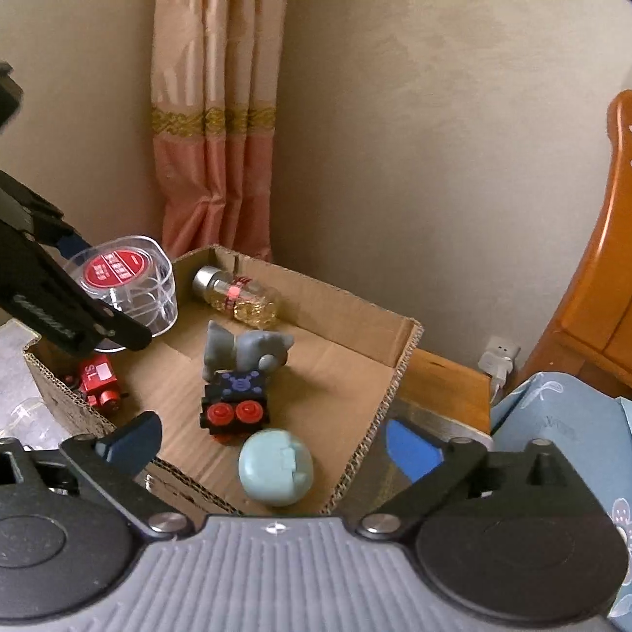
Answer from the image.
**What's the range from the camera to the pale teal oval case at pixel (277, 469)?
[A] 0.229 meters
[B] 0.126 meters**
[A] 0.229 meters

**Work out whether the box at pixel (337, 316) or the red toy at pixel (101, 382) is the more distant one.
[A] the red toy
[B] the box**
[B] the box

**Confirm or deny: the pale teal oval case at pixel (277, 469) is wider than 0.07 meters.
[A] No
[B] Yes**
[A] No

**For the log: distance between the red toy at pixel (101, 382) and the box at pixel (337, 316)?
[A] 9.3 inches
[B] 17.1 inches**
[A] 9.3 inches

